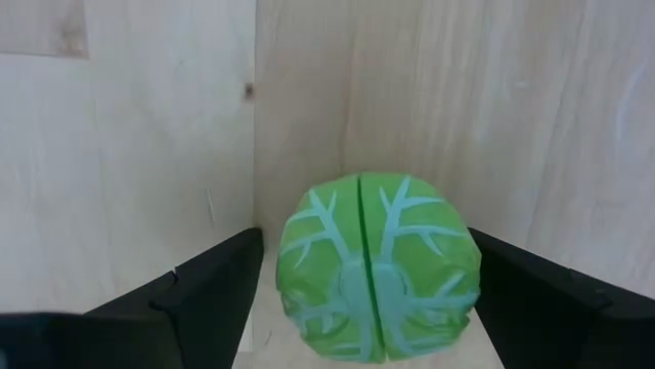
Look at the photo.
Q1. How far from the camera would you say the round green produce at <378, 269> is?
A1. 3.0 inches

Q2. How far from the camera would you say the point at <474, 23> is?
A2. 3.6 inches

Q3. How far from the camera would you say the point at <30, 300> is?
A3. 4.3 inches

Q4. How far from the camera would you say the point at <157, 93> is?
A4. 3.7 inches

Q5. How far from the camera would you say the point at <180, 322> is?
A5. 2.4 inches

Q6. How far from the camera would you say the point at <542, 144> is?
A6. 4.0 inches

